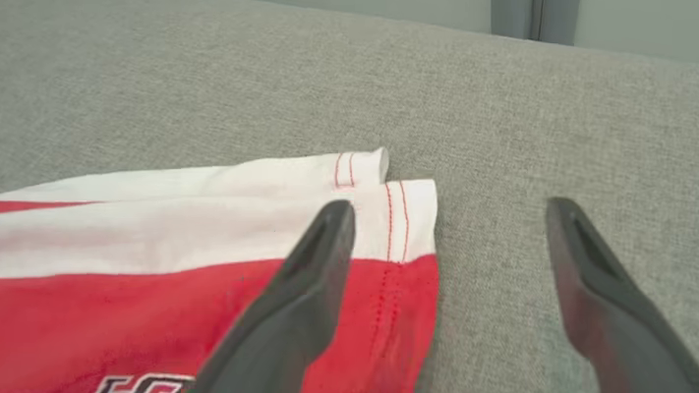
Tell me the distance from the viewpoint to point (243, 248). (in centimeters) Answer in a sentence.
Relative to the camera, point (243, 248) sits at a depth of 17.4 centimeters.
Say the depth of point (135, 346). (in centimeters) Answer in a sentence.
In this image, the depth of point (135, 346) is roughly 15.4 centimeters.
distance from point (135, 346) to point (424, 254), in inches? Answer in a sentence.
The estimated distance from point (424, 254) to point (135, 346) is 3.6 inches.
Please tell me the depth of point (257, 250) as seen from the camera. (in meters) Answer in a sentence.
Point (257, 250) appears at a camera distance of 0.173 meters.
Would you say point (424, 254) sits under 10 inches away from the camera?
yes
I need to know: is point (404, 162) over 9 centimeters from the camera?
yes
